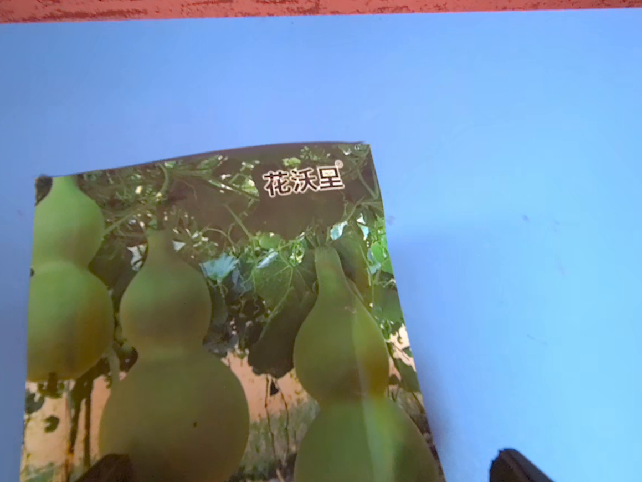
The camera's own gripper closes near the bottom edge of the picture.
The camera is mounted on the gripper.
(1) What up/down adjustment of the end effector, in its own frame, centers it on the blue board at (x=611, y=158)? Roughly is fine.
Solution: Up 5 cm
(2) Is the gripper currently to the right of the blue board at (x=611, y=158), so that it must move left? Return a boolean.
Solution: False
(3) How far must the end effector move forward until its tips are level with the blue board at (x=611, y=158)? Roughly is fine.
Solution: 9 cm
